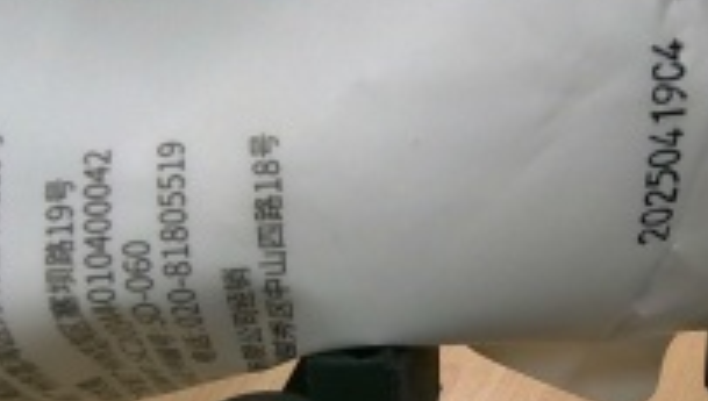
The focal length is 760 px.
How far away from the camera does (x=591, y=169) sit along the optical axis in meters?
0.070

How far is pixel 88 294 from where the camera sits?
0.091m

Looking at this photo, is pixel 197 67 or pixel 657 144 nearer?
pixel 657 144

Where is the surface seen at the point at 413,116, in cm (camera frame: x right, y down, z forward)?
(0.6, -0.8, 7.0)

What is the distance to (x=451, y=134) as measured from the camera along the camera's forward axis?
2.76 inches

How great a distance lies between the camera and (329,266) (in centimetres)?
8.7

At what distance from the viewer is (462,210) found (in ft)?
0.236

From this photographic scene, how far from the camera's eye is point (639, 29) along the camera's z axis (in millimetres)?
68

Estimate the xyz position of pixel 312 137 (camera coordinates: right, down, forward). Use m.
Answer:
(-0.004, -0.006, 0.076)

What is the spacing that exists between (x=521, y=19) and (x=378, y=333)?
3.4 centimetres

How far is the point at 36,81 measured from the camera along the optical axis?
0.291ft

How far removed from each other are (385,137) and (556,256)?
2.0cm

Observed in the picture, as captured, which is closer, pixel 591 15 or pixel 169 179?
pixel 591 15

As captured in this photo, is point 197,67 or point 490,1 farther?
point 197,67

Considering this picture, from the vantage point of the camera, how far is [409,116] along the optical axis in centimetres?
7.0

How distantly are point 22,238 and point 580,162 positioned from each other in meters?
0.062

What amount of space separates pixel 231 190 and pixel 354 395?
27 mm

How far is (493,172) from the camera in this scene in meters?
0.070

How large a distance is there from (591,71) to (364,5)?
0.022 metres

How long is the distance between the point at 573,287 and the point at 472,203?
0.045 ft

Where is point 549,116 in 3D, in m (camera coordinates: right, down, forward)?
(0.018, -0.008, 0.069)
